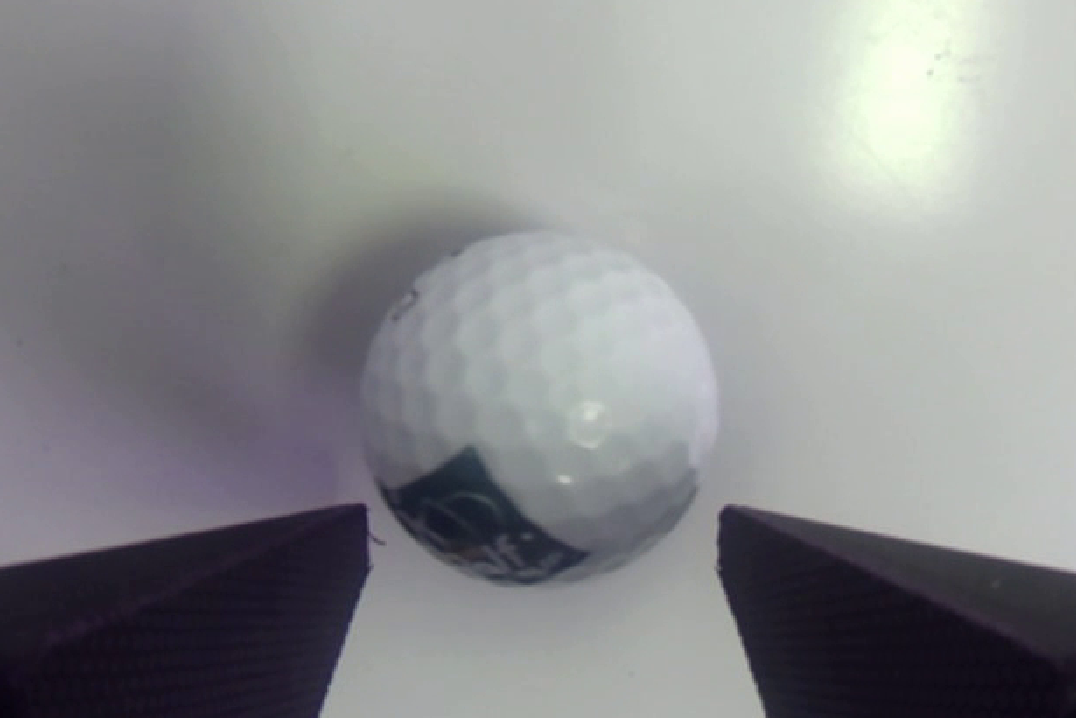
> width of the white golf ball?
1.9 inches
